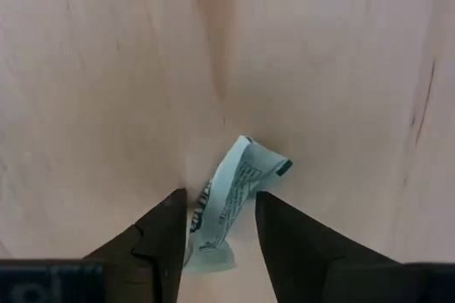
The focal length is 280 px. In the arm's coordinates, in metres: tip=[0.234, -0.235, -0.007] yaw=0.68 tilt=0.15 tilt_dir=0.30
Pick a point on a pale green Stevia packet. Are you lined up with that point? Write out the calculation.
Pale green Stevia packet: pixel (252, 167)
Spot straight below the gripper: (225, 206)
Gap right in the picture ~ 0.009 m
Gap up in the picture ~ 0.017 m
Picture right, in the arm's axes = (cos(yaw), sin(yaw)) = (cos(0.68), sin(0.68)) = (0.778, 0.629)
Picture up, in the arm's axes = (-sin(yaw), cos(yaw)) = (-0.629, 0.778)
Move = gap right * picture right + gap up * picture up = 0.009 * (0.778, 0.629) + 0.017 * (-0.629, 0.778) = (-0.004, 0.019) m
Target = tip + move = (0.234, -0.235) + (-0.004, 0.019) = (0.230, -0.216) m
Length of the move = sqrt((-0.004)**2 + 0.019**2) = 0.019 m
Lined up (within 0.02 m)? 0.019 < 0.02, so yes
